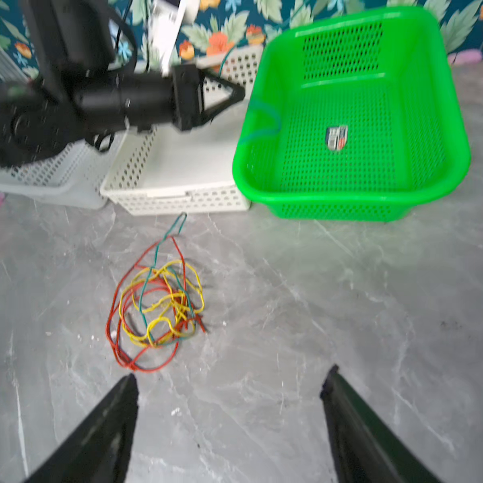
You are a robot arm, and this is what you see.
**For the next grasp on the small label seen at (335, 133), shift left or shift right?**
right

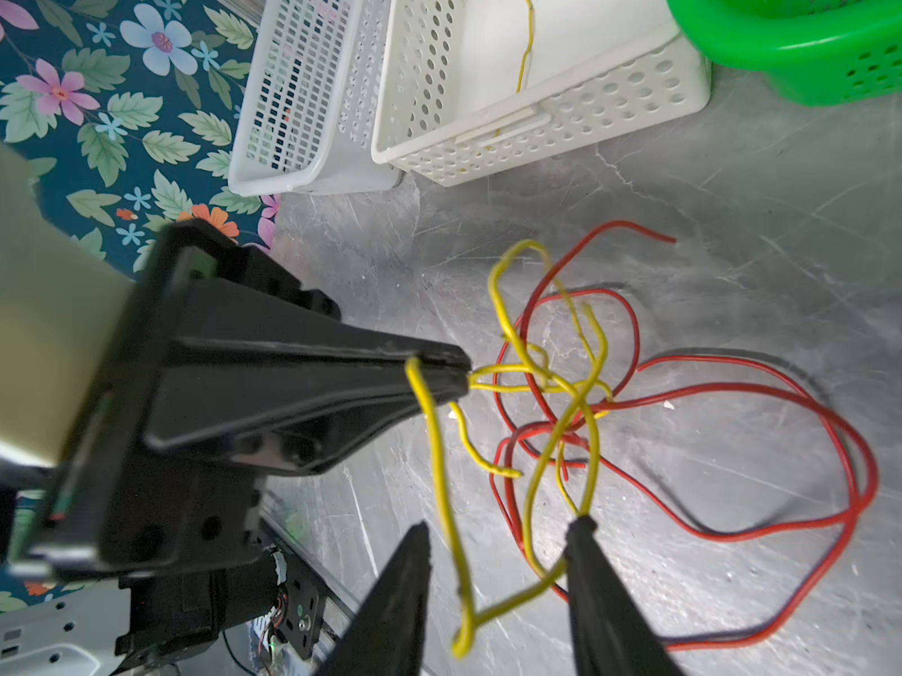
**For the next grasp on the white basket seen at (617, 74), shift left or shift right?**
right

